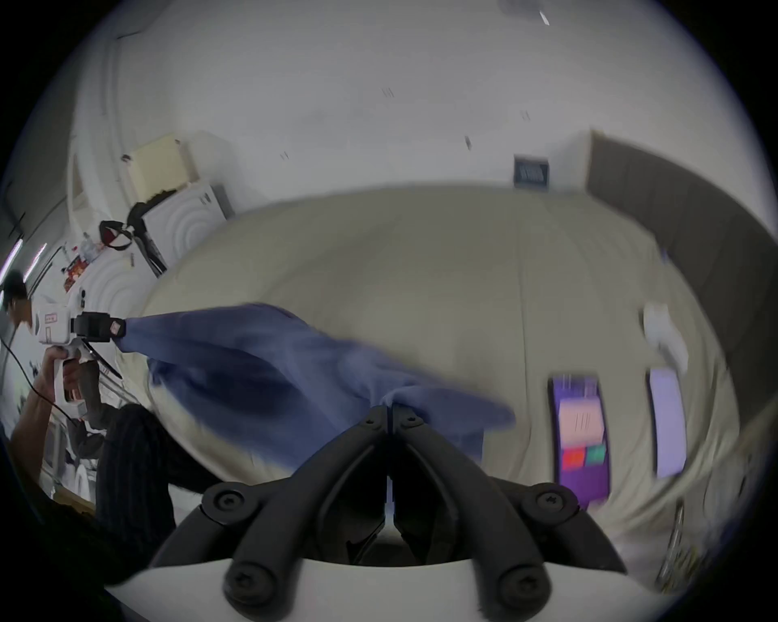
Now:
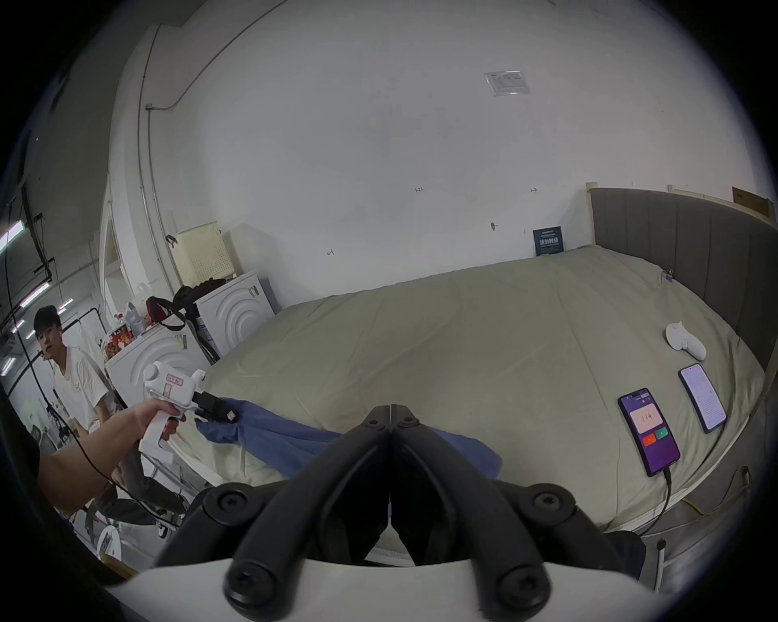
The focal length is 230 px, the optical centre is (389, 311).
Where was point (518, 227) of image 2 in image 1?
[498, 150]
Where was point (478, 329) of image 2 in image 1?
[402, 245]
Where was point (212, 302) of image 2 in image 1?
[160, 215]
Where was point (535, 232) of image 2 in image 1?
[517, 160]
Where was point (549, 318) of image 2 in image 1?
[494, 249]
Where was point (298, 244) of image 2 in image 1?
[253, 147]
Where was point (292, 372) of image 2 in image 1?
[210, 282]
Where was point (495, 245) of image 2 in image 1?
[467, 164]
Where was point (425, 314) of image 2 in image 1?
[356, 223]
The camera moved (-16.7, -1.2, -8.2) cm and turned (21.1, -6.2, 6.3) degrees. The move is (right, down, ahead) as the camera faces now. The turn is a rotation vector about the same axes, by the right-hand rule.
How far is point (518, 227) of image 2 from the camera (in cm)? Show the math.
In image 1: (498, 150)
Lens distortion: too large to triangulate
Depth by eye ~ 106.4 cm
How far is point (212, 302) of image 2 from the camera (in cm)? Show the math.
In image 1: (160, 215)
Lens distortion: too large to triangulate
Depth by eye ~ 112.3 cm
